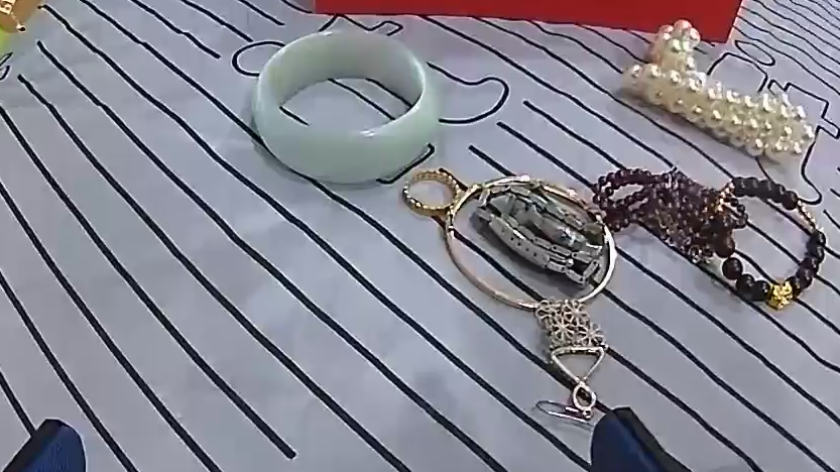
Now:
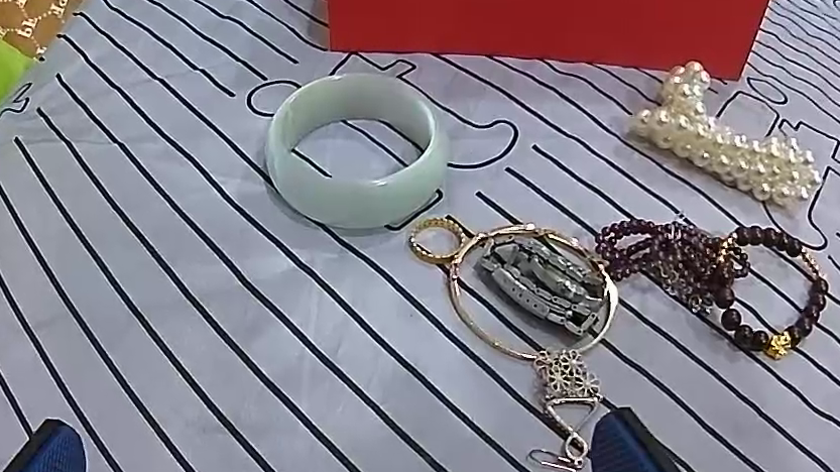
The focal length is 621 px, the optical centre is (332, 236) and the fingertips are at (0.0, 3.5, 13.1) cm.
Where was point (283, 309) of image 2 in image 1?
[277, 264]
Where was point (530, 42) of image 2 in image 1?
[518, 4]
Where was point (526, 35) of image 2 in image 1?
out of view
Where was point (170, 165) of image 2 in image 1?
[156, 126]
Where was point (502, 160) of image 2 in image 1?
[494, 115]
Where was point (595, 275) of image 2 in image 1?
[593, 225]
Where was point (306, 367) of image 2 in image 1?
[301, 323]
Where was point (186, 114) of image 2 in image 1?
[170, 76]
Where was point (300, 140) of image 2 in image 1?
[287, 98]
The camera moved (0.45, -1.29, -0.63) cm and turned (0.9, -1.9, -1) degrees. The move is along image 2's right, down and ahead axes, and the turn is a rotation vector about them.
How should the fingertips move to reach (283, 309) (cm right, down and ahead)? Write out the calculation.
In image 1: (277, 264)
Lens distortion: small
Corrected for the turn = (277, 264) rotated by (-0.9, 1.9, 1) degrees = (297, 273)
Shift in y = 273 − 309 = -36 px
Pixels from centre = 273 − 236 = 37 px
Depth = (focal length × move down − pixels from centre × move ahead) / shift = (621 × (-1.29) − 37 × (-0.63)) / (-36) = (-801.09 − (-23.31)) / (-36) = -777.78 / (-36) = 21.6 cm
Right of the camera = (x − centre x) × depth / focal length = (283 − 332) × 21.6 / 621 = -1.7 cm
Down from the camera = (y − centre y) × depth / focal length = (309 − 236) × 21.6 / 621 = 2.5 cm
From the fingertips = (right, down, depth) − fingertips = (-1.7, 2.5, 21.6) − (0.0, 3.5, 13.1) = (-1.7, -1.0, 8.5) cm
Between the fingers? no
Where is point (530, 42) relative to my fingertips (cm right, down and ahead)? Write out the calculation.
In image 1: (518, 4)
Lens distortion: too large to triangulate
Depth ≈ 28.7 cm
Right of the camera ≈ 9.9 cm
Down from the camera ≈ -9.6 cm
From the fingertips = (right, down, depth) − fingertips = (9.9, -9.6, 28.7) − (0.0, 3.5, 13.1) = (9.9, -13.1, 15.6) cm
Between the fingers? no
